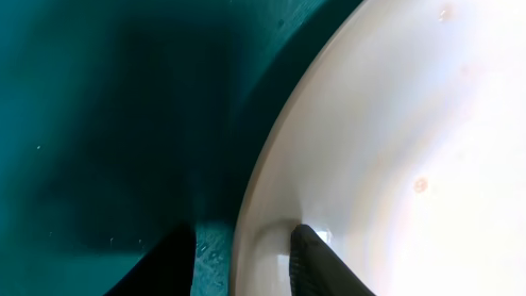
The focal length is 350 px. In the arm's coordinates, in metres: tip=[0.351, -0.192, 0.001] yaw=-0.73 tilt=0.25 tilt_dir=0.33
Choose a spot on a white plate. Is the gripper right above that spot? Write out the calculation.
White plate: at (419, 160)
Spot straight below the gripper: (239, 240)
Error right in the image ~ 0.050 m
Error up in the image ~ 0.022 m
Image right, in the arm's axes = (cos(yaw), sin(yaw)) = (cos(-0.73), sin(-0.73)) = (0.745, -0.667)
Image up, in the arm's axes = (-sin(yaw), cos(yaw)) = (0.667, 0.745)
Move = error right * image right + error up * image up = 0.050 * (0.745, -0.667) + 0.022 * (0.667, 0.745) = (0.052, -0.017) m
Goal = tip + move = (0.351, -0.192) + (0.052, -0.017) = (0.403, -0.209) m
Distance to move = sqrt(0.052**2 + (-0.017)**2) = 0.055 m
Lined up (within 0.02 m)? 0.055 >= 0.02, so no
